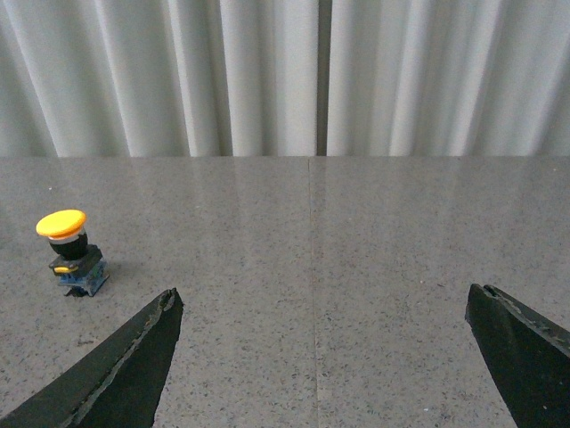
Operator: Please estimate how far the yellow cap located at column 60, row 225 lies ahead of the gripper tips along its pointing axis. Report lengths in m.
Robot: 0.182 meters
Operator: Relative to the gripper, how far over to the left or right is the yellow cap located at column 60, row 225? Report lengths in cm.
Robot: 20.2 centimeters to the left
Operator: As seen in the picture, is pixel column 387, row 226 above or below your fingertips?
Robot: above
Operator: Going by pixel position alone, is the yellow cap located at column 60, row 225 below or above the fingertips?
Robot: above
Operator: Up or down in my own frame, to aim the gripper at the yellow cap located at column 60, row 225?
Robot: down
